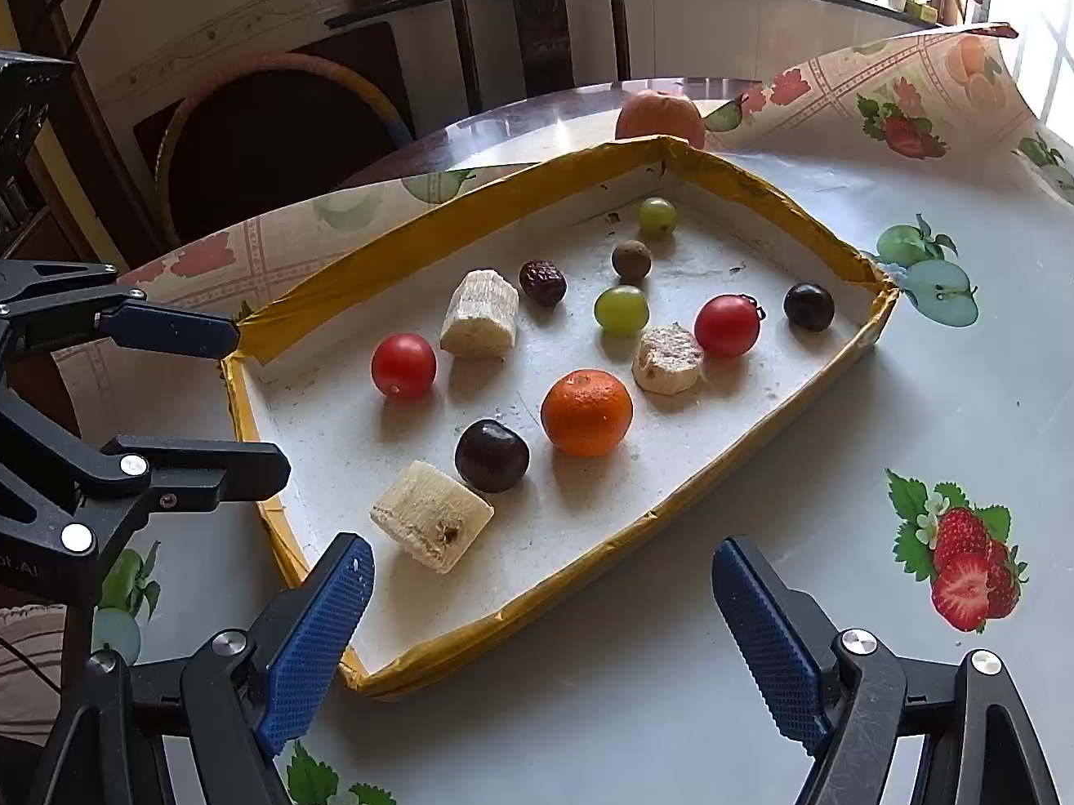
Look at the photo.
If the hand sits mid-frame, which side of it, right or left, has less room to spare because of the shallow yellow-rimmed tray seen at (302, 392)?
Left.
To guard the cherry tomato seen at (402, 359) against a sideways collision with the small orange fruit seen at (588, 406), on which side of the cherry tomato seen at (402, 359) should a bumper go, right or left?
Right.
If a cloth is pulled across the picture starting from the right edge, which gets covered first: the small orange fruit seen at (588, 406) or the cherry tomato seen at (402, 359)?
The small orange fruit.
